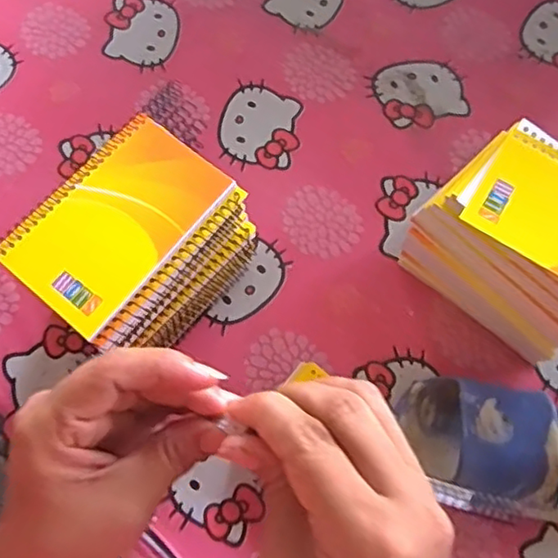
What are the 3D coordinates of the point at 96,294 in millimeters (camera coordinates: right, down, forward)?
(-107, 9, 349)

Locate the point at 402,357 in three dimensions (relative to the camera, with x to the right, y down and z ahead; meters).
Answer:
(0.096, 0.060, 0.493)

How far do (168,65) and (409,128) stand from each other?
23.3 centimetres

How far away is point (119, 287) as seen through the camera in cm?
35.1

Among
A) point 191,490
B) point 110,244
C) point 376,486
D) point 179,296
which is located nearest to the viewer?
point 376,486

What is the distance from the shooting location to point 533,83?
22.83 inches

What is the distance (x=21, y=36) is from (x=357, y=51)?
324mm

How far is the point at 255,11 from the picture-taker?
0.582 meters

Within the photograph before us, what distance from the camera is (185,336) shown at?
1.555 ft

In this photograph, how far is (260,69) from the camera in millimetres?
561

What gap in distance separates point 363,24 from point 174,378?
464mm

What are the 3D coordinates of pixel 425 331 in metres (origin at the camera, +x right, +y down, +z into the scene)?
(0.115, 0.040, 0.500)

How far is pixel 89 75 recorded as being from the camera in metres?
0.545

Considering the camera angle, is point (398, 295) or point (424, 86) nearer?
point (398, 295)

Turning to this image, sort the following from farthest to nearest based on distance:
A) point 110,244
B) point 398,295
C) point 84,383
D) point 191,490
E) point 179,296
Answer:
point 398,295 → point 191,490 → point 179,296 → point 110,244 → point 84,383

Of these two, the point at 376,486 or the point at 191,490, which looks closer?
the point at 376,486

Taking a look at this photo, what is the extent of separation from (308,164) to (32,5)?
31.8cm

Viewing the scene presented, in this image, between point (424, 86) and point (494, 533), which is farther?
point (424, 86)

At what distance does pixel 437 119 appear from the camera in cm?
56.3

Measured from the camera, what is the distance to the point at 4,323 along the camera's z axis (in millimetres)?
474

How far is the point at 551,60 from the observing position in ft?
1.936

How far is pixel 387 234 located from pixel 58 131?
0.305 metres

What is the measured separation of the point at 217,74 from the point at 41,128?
0.169 m
